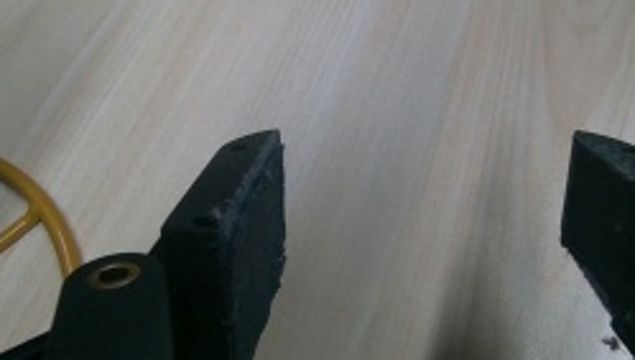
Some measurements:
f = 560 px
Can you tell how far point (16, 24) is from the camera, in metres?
I'd say 0.207 metres.

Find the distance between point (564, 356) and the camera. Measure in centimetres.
The depth is 12.6 centimetres.

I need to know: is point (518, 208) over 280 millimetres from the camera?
No

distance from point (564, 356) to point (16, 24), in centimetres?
It's about 20.8 centimetres.

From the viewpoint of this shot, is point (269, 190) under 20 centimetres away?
Yes

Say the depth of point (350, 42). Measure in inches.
7.0 inches or so.

